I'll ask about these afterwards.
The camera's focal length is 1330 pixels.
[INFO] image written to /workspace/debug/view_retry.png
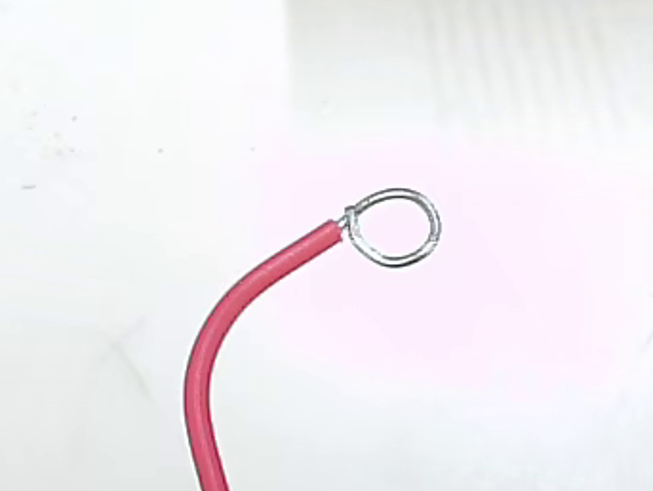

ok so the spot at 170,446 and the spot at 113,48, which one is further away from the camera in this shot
spot at 113,48
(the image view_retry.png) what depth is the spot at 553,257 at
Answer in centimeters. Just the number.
26.4
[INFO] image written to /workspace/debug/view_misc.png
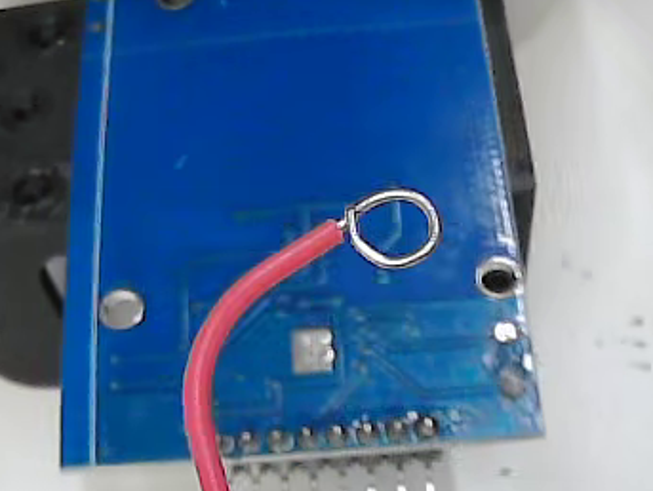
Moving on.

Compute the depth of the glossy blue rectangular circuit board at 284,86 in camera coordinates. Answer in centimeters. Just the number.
27.5
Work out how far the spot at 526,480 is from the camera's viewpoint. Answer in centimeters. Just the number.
29.8
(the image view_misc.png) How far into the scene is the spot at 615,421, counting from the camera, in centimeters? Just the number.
30.5
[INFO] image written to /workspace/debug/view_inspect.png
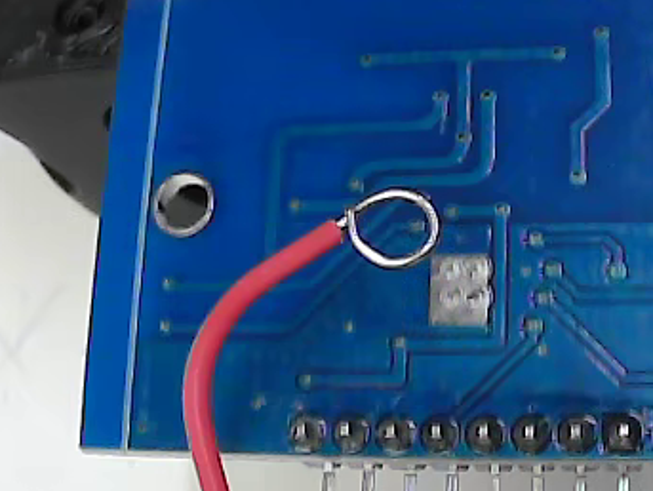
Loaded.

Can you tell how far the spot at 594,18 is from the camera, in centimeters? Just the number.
16.5
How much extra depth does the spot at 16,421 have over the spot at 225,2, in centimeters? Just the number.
7.1
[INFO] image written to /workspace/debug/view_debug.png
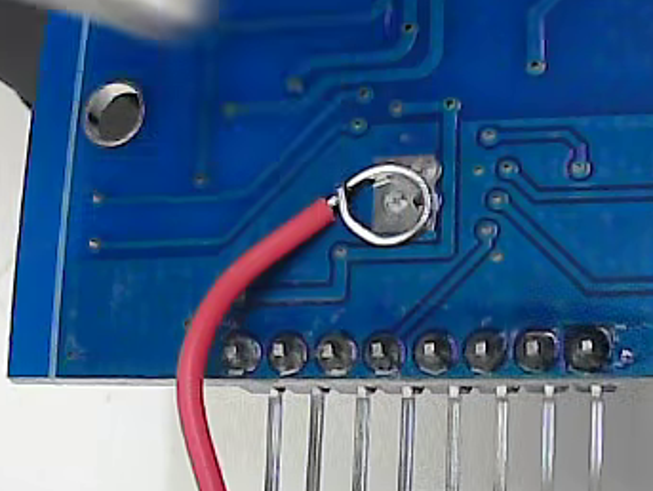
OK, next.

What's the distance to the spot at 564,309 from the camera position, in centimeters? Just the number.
13.4
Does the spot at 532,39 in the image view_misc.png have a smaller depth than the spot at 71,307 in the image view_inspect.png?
no
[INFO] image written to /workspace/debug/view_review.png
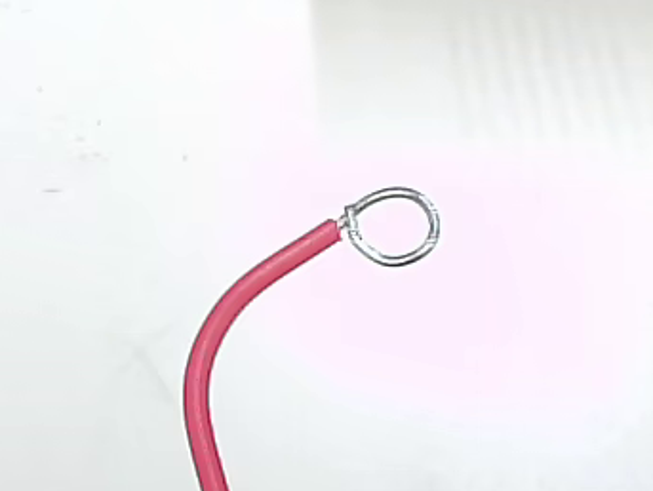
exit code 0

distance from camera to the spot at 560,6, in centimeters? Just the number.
29.9
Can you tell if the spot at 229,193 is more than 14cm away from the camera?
yes
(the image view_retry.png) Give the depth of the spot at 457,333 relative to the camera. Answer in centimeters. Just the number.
25.6
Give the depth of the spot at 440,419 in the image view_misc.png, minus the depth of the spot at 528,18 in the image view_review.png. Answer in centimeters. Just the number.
-6.5
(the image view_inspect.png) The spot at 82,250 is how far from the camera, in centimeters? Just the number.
25.4
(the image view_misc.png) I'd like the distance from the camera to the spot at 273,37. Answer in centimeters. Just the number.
28.3
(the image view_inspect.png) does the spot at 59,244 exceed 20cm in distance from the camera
yes
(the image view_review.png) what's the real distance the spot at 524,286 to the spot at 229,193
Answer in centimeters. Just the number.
6.4
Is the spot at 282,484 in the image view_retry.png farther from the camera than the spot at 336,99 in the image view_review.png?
no
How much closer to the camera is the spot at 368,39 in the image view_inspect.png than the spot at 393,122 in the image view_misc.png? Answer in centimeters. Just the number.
9.9
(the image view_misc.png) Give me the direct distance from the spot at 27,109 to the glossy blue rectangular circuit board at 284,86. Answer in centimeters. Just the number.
5.8
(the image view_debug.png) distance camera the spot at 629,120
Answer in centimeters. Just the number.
13.7
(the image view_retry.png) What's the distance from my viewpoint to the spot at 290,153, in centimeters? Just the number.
27.6
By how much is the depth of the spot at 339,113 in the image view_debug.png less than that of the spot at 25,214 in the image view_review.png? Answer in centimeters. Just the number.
12.6
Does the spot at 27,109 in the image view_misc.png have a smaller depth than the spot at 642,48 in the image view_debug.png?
no
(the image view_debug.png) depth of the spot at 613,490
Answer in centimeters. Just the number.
19.6
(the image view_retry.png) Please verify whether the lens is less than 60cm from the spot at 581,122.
yes
